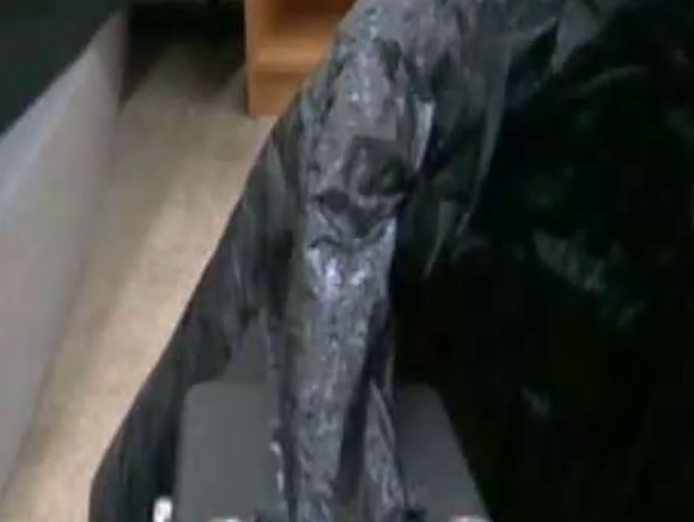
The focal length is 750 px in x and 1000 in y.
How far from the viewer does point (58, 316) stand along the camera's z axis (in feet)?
1.988

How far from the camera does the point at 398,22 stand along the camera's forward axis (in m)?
0.134

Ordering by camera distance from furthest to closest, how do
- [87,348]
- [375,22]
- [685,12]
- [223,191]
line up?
[223,191]
[87,348]
[685,12]
[375,22]

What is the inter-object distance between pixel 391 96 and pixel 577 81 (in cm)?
6.1

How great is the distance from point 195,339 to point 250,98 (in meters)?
1.024

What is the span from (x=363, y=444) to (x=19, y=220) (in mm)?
479

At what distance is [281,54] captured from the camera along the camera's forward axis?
1134 millimetres

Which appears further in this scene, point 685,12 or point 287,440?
point 685,12

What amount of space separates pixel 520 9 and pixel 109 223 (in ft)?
2.751

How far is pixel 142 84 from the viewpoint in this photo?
4.156 feet

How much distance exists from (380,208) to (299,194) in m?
0.015

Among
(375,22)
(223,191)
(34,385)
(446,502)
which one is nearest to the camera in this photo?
(446,502)

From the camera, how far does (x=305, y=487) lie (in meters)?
0.101

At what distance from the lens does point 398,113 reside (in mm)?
125

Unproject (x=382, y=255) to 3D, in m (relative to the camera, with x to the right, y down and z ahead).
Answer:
(0.005, 0.000, 0.117)

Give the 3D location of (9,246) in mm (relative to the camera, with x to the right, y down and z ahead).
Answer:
(-239, -9, 505)

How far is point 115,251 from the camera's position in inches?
34.48

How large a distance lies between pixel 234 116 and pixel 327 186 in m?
1.071

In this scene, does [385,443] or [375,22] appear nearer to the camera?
[385,443]

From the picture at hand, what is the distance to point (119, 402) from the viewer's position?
0.678m

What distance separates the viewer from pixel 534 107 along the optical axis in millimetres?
165

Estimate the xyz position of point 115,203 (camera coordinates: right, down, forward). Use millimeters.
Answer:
(-306, -58, 960)

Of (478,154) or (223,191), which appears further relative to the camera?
(223,191)
